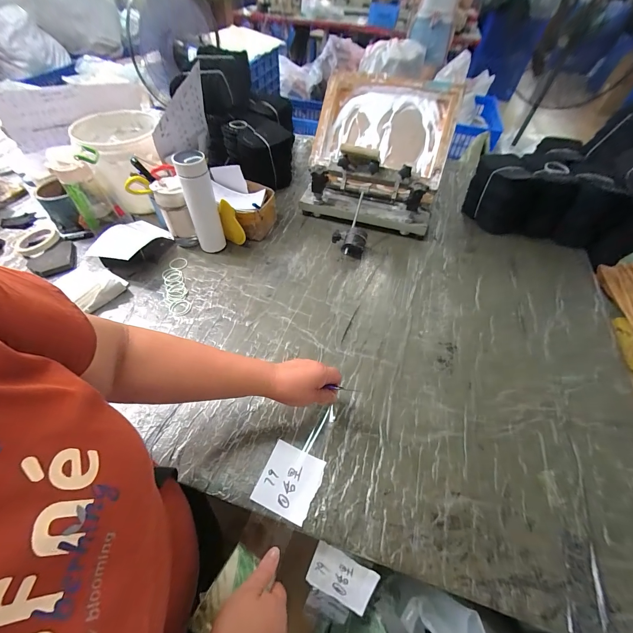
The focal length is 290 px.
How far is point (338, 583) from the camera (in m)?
0.42
